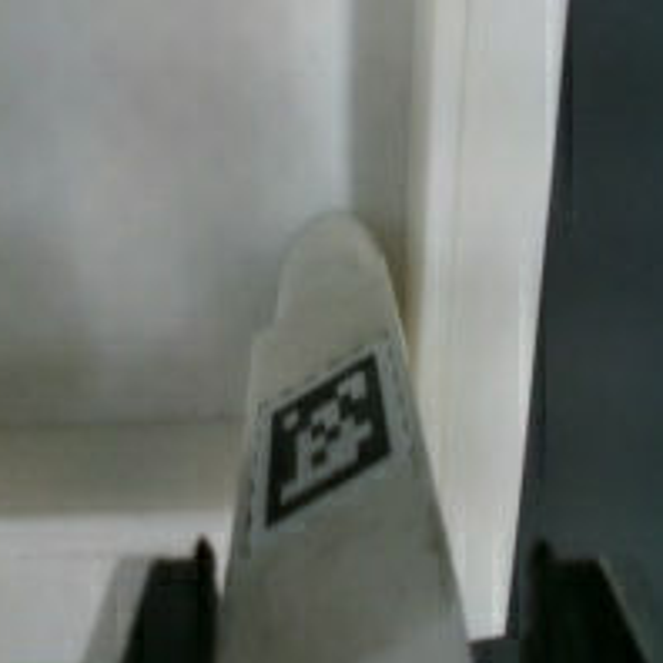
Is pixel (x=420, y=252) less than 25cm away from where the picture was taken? Yes.
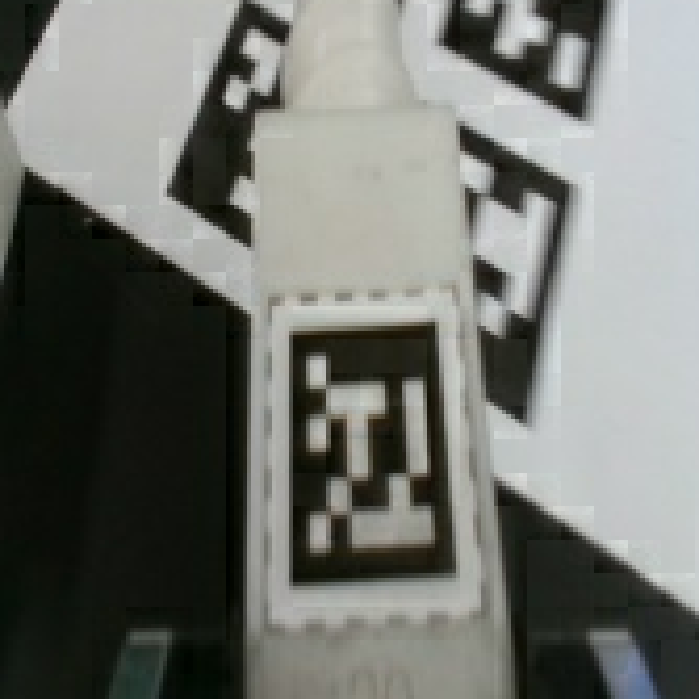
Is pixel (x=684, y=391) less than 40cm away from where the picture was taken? Yes.
